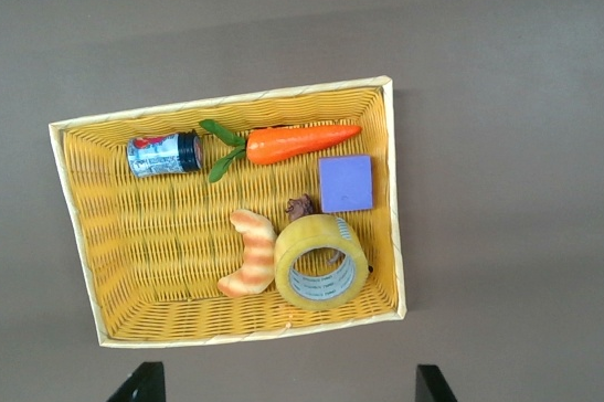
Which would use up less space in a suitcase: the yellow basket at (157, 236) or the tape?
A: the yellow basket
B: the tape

B

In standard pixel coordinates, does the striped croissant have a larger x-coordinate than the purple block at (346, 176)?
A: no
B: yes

A

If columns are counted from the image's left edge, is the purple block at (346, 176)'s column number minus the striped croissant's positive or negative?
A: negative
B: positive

B

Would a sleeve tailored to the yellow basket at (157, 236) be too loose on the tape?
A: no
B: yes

B

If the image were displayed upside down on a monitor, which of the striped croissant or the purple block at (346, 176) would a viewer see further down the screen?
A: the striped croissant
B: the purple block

B

